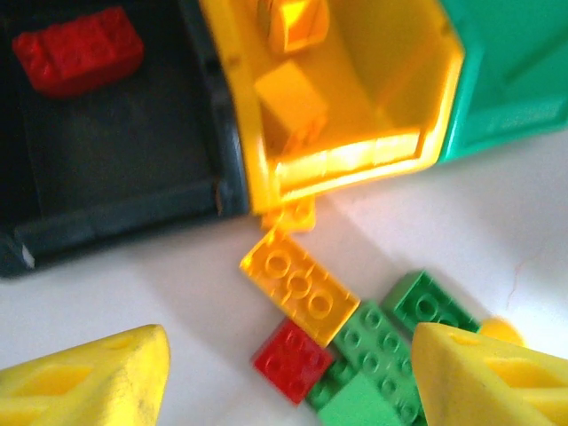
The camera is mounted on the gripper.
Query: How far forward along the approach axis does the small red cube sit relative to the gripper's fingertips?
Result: 6.1 cm forward.
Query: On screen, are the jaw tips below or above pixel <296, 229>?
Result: In the image, the jaw tips are below pixel <296, 229>.
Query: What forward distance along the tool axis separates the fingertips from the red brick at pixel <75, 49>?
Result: Close to 15.1 cm.
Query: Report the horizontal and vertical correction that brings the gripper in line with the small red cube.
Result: Translate 0.3 cm to the right and 7.6 cm down.
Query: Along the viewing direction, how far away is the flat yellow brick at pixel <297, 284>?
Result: About 19.3 cm.
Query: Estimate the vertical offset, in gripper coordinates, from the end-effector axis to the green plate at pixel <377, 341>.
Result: In gripper coordinates, the vertical correction needed to align with the green plate at pixel <377, 341> is 7.5 cm down.
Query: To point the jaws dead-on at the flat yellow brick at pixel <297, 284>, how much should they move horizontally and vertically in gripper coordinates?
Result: The in-plane displacement from the gripper axis to the flat yellow brick at pixel <297, 284> amounts to 0.5 cm to the right and 4.7 cm down.
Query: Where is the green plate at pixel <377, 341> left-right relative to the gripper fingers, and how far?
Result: 4.9 cm to the right.
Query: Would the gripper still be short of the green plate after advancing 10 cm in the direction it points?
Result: no
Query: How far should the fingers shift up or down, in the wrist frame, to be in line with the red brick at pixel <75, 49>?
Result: Just 7.1 cm up.
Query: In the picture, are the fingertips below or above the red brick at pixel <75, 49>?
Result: The fingertips appear below the red brick at pixel <75, 49> in the picture.
